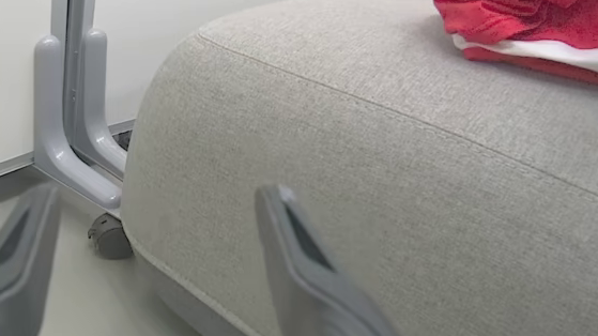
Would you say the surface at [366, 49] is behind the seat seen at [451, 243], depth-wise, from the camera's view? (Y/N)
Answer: Y
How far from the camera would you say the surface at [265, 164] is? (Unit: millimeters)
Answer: roughly 385 millimeters
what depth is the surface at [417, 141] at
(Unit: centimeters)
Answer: roughly 34.8 centimeters
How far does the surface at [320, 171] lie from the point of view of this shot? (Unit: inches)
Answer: roughly 14.4 inches
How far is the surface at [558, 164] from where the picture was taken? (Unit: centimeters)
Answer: roughly 32.8 centimeters
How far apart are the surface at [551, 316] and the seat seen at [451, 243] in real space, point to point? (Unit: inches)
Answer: roughly 2.4 inches
